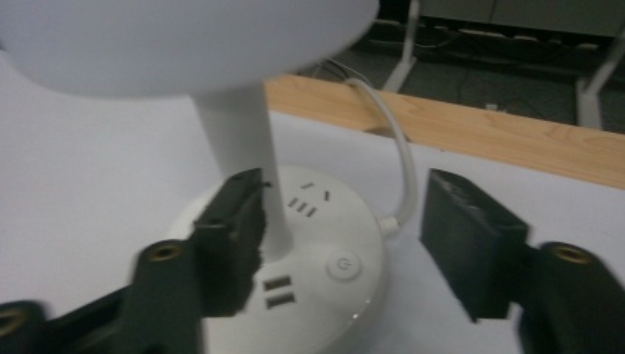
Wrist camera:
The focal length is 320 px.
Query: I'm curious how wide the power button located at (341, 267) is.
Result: Around 0.6 in, I'd say.
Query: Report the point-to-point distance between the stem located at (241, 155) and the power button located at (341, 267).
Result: 3.0 in or so.
